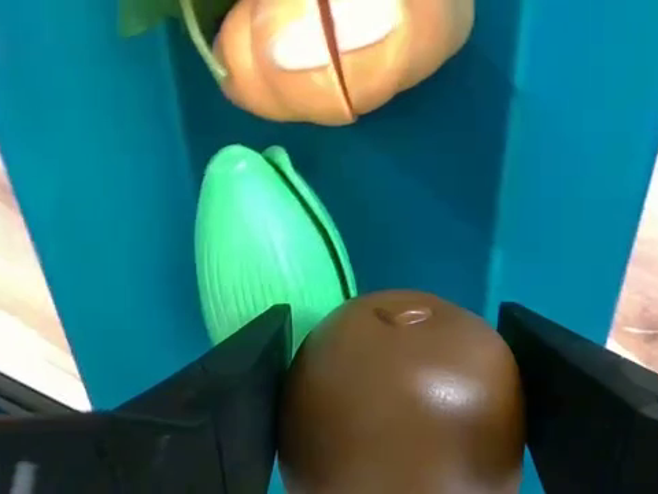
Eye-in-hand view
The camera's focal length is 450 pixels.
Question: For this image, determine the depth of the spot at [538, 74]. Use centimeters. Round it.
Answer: Depth: 13 centimeters.

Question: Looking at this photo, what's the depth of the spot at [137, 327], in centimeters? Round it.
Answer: I'd estimate 13 centimeters.

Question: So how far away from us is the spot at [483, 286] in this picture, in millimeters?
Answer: I'd say 168 millimeters.

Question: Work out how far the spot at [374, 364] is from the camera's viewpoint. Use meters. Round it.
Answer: Estimated at 0.08 meters.

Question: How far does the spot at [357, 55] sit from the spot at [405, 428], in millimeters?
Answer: Roughly 82 millimeters.

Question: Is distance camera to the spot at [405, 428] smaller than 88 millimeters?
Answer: yes

